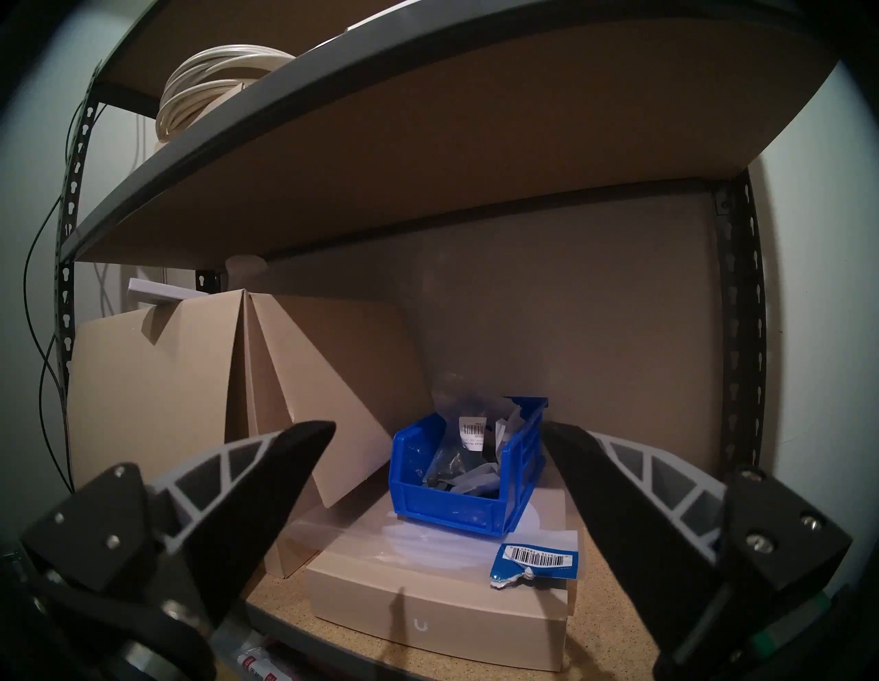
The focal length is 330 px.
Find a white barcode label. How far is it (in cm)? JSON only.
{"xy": [520, 554], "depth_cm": 21.6}
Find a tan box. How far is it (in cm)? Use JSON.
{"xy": [389, 580], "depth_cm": 20.6}
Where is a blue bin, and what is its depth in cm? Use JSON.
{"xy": [474, 514], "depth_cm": 24.7}
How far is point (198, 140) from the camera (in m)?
0.202
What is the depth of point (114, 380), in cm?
30.9
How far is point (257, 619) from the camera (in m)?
0.225
